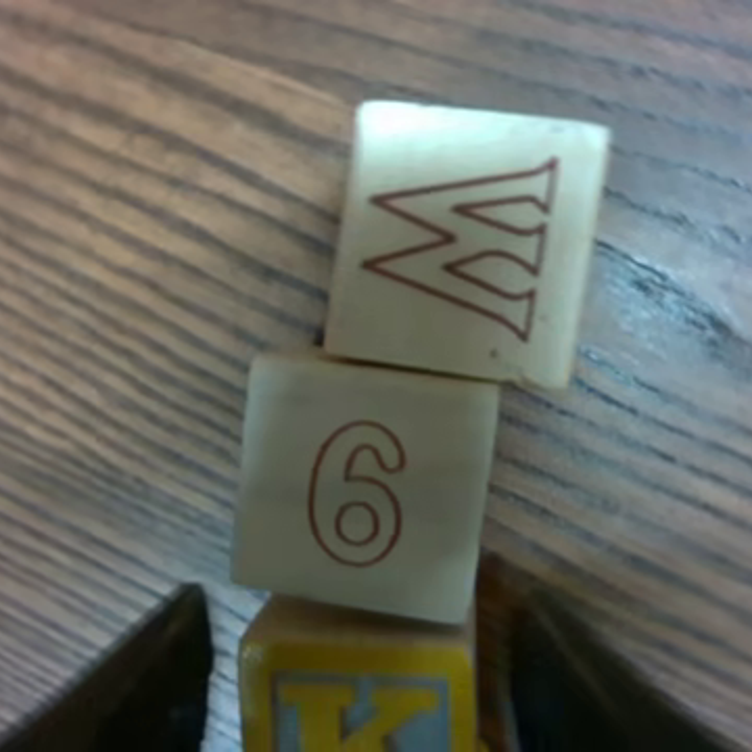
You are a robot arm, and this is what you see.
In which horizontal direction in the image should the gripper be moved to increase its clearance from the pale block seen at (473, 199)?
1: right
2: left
2
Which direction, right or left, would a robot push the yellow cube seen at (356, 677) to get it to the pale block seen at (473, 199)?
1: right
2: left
1
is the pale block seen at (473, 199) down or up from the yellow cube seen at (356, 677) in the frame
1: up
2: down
1
